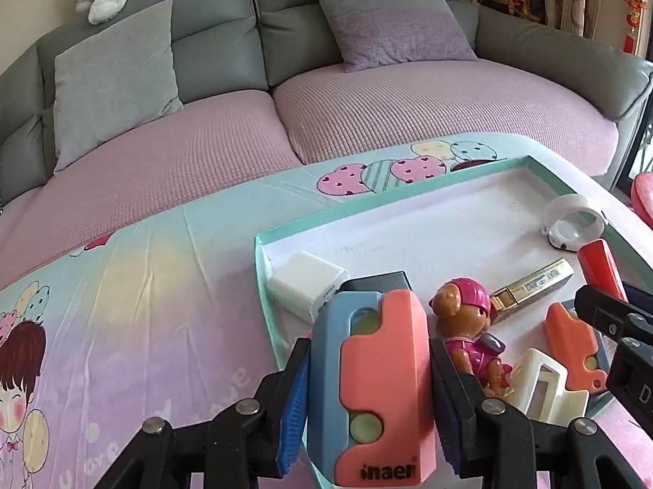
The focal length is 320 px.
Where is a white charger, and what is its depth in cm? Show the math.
Position in the image: (305, 284)
Opposite edges: (286, 310), (319, 257)
Size in pixels = √((319 - 286)² + (310 - 257)²) = 62 px
Real size ≈ 4.4 cm
Distance from the camera = focal length × real size / size in pixels = 320 × 4.4 / 62 = 22.7 cm
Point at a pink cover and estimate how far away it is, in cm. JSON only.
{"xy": [419, 100], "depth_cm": 50.3}
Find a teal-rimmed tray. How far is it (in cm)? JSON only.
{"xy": [268, 308], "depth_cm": 20.9}
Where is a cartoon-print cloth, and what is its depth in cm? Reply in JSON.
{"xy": [122, 323], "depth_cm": 22.6}
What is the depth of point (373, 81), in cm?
59.1
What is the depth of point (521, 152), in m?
0.37
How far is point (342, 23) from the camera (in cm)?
64.1
